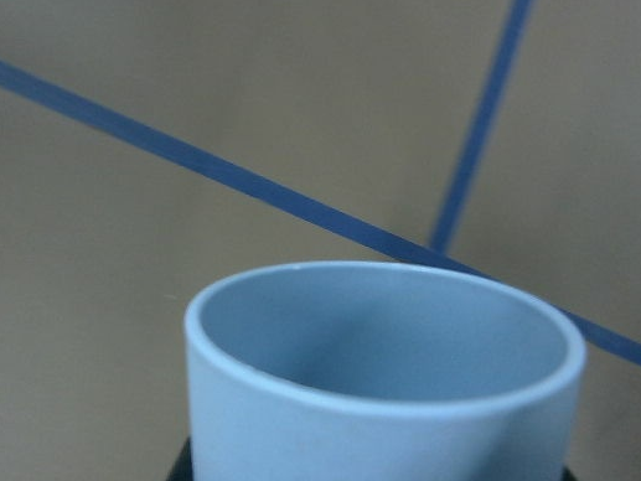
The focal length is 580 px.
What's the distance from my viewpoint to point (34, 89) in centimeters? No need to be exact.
23 centimetres.
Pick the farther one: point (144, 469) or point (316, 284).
Point (144, 469).
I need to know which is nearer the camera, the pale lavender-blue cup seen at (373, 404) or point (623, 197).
The pale lavender-blue cup seen at (373, 404).
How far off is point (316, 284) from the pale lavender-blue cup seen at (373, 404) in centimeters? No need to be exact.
6 centimetres.
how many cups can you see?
there's just one cup.
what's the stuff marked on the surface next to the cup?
the cup is next to some blue lines that look like tape on the surface.
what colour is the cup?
light blue
